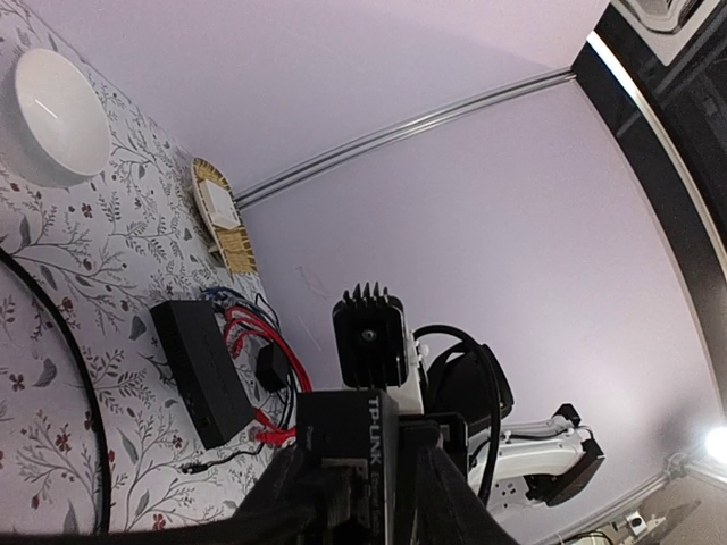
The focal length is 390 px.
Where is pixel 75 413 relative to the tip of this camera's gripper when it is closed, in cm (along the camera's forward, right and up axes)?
(11.6, -20.2, -5.2)

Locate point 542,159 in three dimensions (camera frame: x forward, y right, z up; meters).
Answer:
(0.844, 0.441, 0.261)

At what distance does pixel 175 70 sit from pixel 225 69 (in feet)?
0.256

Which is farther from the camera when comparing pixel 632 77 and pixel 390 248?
pixel 632 77

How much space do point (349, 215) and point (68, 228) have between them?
0.640 metres

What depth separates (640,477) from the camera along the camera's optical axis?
0.665 meters

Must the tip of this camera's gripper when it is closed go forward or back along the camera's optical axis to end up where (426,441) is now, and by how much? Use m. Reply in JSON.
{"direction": "forward", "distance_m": 0.087}

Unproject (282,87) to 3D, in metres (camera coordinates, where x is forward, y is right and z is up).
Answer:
(0.605, -0.133, 0.306)

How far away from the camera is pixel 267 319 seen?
0.678 m

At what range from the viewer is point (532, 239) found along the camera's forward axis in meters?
0.814

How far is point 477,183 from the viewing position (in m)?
0.849

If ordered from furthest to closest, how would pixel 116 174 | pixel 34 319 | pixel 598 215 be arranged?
pixel 598 215, pixel 116 174, pixel 34 319

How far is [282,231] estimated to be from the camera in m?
0.877

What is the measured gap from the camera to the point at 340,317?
0.190 meters

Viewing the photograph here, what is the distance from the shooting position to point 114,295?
31.1 cm

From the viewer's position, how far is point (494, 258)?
815 mm

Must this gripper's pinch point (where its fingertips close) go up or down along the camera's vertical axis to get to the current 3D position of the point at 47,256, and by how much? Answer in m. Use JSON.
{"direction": "up", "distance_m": 0.061}

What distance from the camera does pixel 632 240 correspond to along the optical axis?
0.782 metres

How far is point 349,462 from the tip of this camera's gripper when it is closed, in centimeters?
0.6

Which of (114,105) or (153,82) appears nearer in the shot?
(114,105)

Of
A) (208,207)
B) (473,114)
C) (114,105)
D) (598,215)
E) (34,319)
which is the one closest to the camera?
(34,319)

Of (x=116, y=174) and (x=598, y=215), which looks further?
(x=598, y=215)

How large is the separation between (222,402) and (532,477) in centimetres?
40.0

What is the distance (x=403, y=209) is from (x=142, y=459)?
71.9cm

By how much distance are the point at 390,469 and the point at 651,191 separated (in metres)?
2.687

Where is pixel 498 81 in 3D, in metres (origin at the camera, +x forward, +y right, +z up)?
(0.823, 0.333, 0.450)

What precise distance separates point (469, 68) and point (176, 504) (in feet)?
2.893
